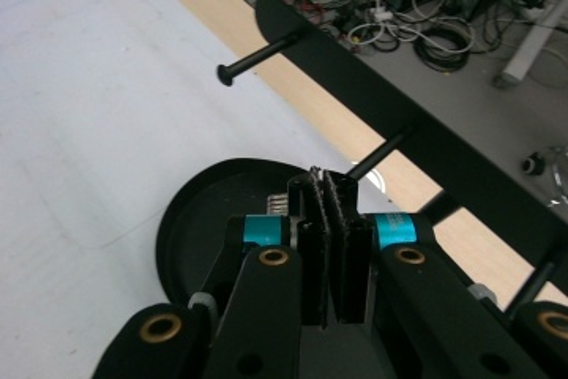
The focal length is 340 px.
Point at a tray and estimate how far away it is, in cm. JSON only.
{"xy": [186, 213], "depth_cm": 29.6}
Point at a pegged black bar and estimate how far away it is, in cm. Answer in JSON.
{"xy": [390, 101], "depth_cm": 12.7}
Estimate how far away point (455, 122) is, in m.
1.177
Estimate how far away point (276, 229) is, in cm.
8.8
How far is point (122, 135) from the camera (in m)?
0.338
